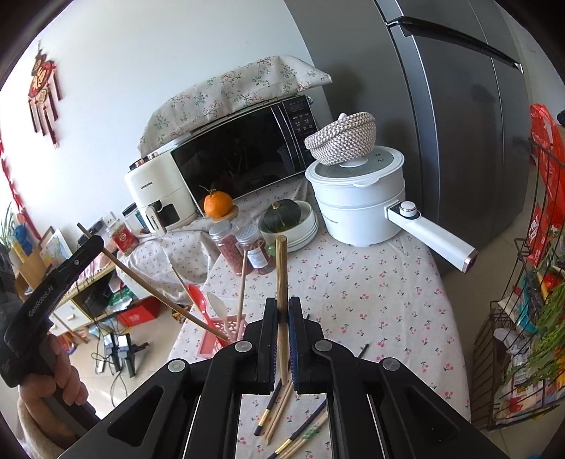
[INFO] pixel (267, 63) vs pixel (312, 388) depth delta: 381 millimeters
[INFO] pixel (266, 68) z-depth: 455 millimeters
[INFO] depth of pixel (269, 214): 563 millimeters
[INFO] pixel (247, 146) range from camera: 595 millimeters
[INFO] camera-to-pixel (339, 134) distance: 381 millimeters
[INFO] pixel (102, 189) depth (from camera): 818 millimeters
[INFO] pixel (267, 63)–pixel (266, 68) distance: 20 millimeters
